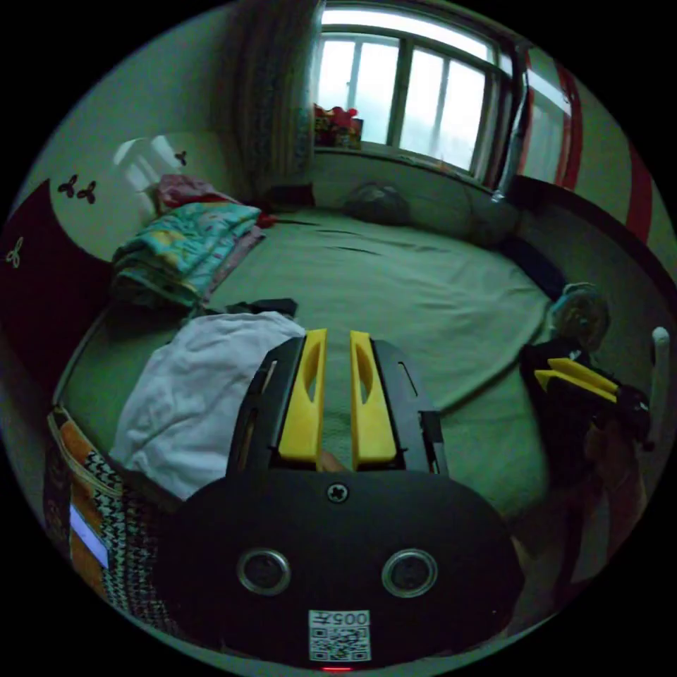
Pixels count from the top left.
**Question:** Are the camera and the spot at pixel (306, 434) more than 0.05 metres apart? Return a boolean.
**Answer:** True

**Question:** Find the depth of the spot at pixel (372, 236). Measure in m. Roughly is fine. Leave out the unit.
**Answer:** 0.83

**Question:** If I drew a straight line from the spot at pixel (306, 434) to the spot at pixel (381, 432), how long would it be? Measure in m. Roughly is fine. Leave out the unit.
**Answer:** 0.03

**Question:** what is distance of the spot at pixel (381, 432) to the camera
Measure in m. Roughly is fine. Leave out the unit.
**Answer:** 0.07

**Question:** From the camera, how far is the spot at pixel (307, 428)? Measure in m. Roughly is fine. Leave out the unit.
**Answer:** 0.07

